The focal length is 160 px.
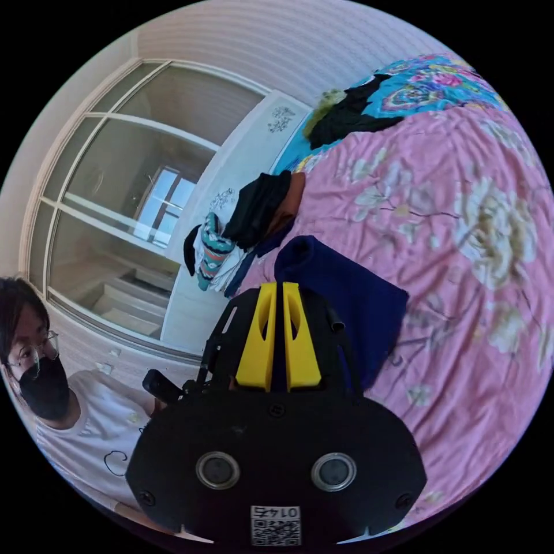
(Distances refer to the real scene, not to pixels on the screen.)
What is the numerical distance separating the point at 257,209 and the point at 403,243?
488mm

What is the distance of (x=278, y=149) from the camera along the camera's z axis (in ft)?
3.683

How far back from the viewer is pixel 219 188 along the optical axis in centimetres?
106.3

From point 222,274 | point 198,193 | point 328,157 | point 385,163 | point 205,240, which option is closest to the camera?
point 385,163

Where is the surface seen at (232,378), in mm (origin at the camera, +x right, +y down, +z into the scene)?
(-19, 39, 59)

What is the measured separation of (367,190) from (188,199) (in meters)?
1.196

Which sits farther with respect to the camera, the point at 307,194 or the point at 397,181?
the point at 307,194

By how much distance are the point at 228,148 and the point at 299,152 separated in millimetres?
580

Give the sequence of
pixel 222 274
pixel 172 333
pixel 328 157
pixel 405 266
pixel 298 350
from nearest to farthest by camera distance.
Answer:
pixel 298 350
pixel 405 266
pixel 328 157
pixel 222 274
pixel 172 333

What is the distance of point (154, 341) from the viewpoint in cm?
129.9

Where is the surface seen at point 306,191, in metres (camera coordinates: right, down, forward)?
(0.108, -0.354, 0.560)

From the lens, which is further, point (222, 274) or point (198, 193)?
point (198, 193)

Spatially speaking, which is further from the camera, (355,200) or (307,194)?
(307,194)

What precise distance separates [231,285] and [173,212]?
35.56 inches

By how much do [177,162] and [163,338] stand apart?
65.64 inches

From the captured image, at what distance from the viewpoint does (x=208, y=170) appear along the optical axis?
100.1 centimetres

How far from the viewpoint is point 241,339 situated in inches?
2.95

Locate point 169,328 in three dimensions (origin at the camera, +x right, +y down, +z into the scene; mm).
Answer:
(-1061, 436, 1352)

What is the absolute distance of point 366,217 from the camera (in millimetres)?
303

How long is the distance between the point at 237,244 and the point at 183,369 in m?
1.476

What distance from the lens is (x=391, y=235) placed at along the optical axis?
0.808 feet

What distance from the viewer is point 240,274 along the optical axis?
82.7 centimetres

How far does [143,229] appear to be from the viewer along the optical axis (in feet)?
3.402
